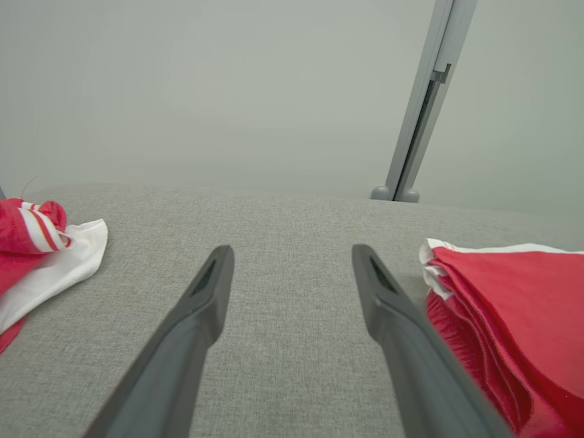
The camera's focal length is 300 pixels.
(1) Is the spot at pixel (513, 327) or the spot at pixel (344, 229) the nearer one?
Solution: the spot at pixel (513, 327)
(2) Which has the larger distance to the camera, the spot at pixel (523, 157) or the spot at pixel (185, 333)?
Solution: the spot at pixel (523, 157)
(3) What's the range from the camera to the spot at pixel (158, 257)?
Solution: 24.7cm
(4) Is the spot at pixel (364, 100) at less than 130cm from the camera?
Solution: yes
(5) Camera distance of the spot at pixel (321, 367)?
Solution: 17.1cm
